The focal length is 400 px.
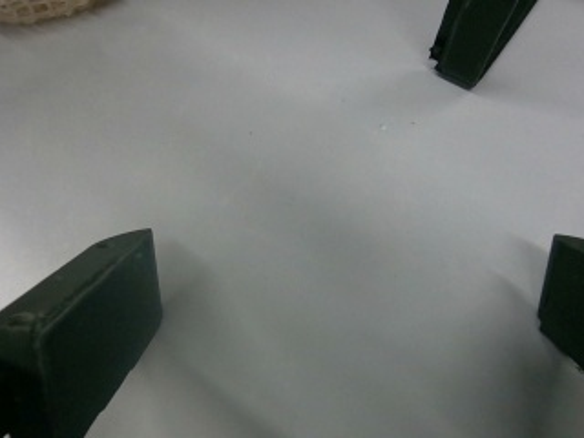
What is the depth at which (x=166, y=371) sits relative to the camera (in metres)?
0.099

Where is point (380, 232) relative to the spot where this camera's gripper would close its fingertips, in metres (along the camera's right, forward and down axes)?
(0.011, 0.002, -0.002)

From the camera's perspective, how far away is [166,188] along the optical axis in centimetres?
12.0

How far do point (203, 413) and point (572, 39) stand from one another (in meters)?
0.180

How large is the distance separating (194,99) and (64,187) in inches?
1.89

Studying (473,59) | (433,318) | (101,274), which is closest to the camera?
(101,274)

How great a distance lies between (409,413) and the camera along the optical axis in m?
0.094

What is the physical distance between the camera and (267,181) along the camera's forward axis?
0.121 m

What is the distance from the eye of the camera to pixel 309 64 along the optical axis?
0.460ft

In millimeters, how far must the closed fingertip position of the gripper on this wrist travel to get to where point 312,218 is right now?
12

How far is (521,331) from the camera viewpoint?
101 millimetres

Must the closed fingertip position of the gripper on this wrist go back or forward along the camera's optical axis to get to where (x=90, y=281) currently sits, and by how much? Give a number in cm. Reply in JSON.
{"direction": "back", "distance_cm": 4.6}

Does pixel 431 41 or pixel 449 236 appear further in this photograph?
pixel 431 41

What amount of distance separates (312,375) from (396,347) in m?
0.023

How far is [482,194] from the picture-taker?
0.118 meters

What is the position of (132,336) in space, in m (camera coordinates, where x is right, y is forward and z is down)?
(-0.030, 0.075, 0.022)

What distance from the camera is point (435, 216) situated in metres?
0.115

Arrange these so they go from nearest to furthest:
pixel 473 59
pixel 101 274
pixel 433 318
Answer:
1. pixel 101 274
2. pixel 433 318
3. pixel 473 59

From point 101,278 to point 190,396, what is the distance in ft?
0.149

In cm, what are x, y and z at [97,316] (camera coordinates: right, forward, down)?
(-3.1, 6.5, 1.6)

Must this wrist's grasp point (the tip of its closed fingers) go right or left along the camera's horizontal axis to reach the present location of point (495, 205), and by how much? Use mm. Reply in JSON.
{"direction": "right", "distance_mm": 47}

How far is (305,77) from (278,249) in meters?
0.064

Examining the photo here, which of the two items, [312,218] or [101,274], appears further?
[312,218]

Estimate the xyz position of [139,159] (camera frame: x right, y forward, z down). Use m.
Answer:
(-0.047, 0.124, -0.018)

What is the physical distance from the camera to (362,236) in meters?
0.113

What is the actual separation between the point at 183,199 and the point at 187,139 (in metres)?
0.021

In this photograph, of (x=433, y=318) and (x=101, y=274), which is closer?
(x=101, y=274)
